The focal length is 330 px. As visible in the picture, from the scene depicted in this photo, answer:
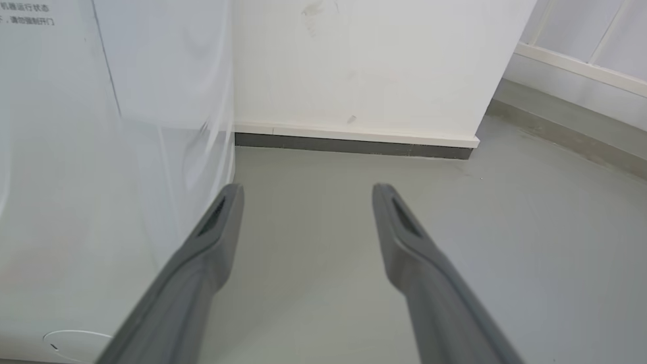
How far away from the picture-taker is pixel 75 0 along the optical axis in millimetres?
148

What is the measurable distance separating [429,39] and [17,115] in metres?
0.80

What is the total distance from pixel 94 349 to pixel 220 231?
440 millimetres

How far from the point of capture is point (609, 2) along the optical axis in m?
1.14

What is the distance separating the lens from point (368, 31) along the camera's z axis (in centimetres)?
75.9

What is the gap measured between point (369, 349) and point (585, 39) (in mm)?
1396

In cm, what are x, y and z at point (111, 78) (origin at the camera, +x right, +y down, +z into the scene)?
(-12.2, -6.0, 17.7)

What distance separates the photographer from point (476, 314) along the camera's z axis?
69 millimetres

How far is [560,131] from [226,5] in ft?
3.85

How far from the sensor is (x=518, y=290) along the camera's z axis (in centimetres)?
64.9

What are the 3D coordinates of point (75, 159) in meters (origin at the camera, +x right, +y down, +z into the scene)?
(-0.167, -0.015, 0.205)

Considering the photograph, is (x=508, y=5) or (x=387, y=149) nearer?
(x=508, y=5)

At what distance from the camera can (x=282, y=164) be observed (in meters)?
0.87

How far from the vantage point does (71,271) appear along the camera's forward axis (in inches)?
11.09

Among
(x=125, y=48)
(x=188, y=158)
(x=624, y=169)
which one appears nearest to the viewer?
(x=125, y=48)

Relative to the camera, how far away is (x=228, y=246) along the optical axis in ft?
0.30

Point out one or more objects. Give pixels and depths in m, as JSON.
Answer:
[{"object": "plain white wall", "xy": [358, 39], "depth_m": 0.769}, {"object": "dark strip", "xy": [354, 145], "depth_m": 0.932}]

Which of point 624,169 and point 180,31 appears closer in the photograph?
point 180,31
